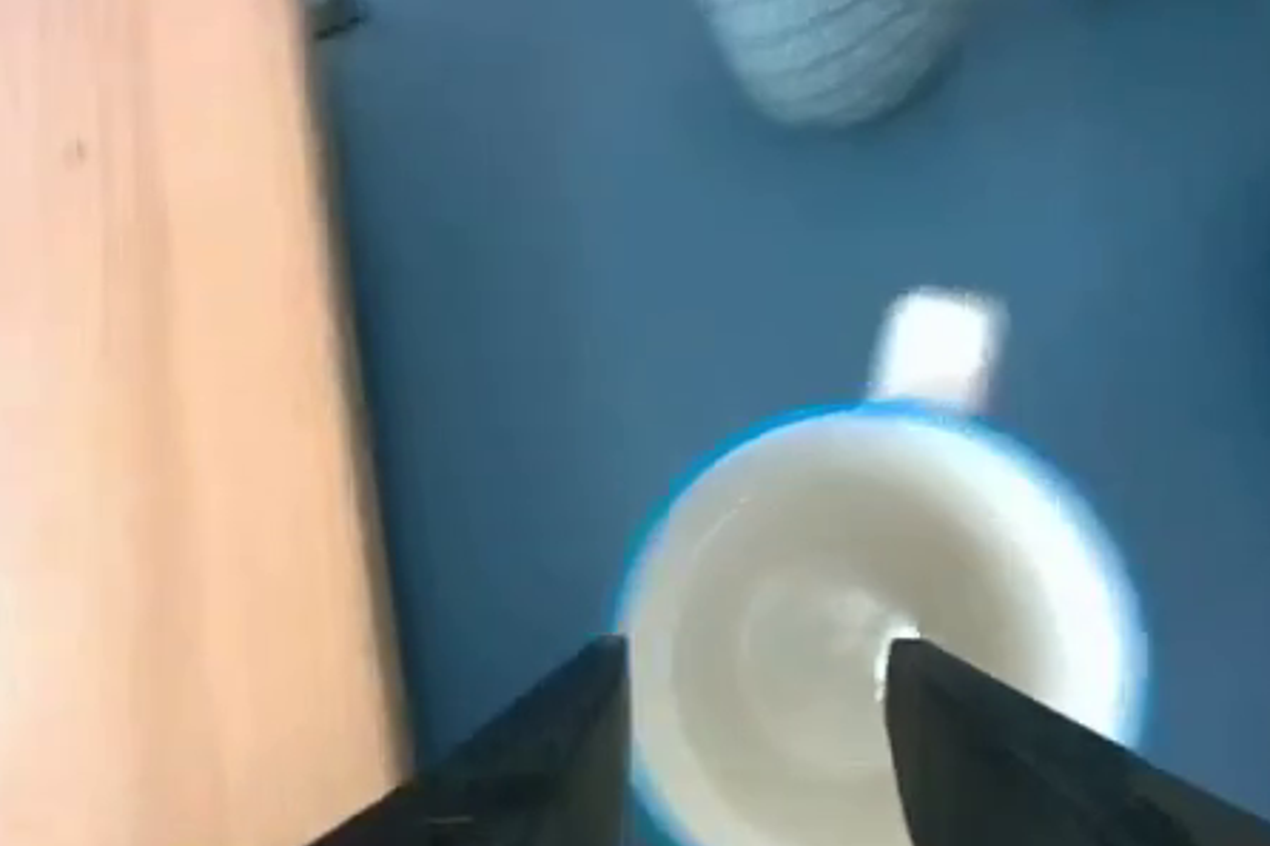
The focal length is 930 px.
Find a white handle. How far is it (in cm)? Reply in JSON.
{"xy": [943, 323], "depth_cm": 25.4}
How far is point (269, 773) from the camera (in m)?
0.22
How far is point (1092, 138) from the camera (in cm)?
25.7
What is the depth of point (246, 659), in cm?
22.0
